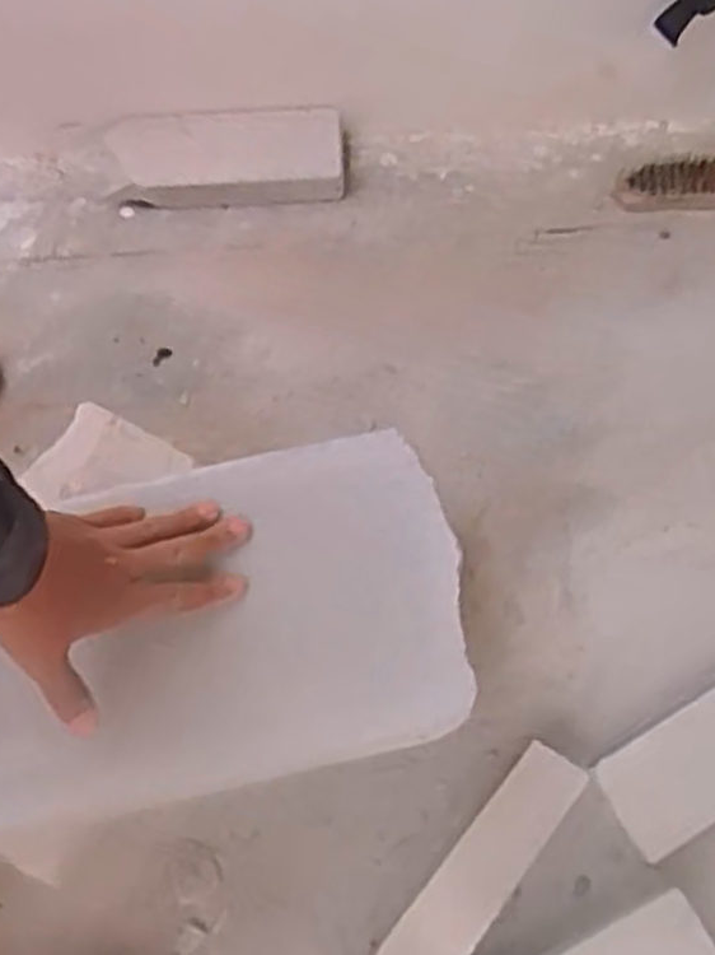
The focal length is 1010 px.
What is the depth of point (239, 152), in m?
0.90
